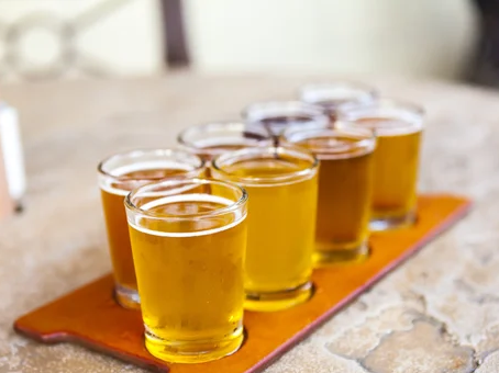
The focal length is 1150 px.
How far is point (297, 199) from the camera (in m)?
0.65
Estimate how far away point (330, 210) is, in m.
0.70
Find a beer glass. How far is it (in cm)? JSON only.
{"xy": [190, 266], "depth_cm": 58.5}
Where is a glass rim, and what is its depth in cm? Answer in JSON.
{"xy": [189, 182], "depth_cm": 62.6}
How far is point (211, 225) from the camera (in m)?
0.58
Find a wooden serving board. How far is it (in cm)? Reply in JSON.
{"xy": [262, 327], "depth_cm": 63.9}
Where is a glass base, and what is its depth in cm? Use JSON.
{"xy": [192, 348], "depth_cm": 60.3}
